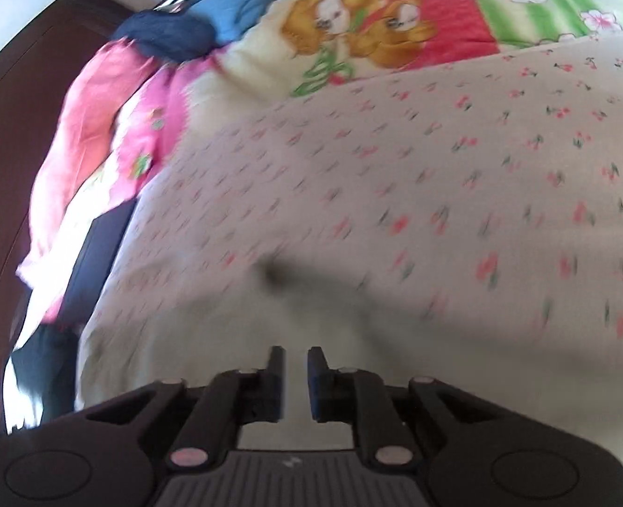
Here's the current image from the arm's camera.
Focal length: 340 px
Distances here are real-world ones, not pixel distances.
Between the spot at (517, 81) and the spot at (42, 314), the distance is 0.811m.
Between the spot at (325, 126) and the spot at (279, 311), the distance is 0.177m.
Between the spot at (181, 158) and the spot at (150, 16), the distance is 0.464m.
The camera depth at the spot at (517, 81) is 0.222m.
Seen from the camera, the spot at (150, 16) lies at a depth of 0.604m.
From the lens, the spot at (181, 158) is about 0.480m away.
The distance between the lens and the spot at (42, 314) is 0.532m.
From the look of it, the spot at (325, 126) is 0.306m from the camera.
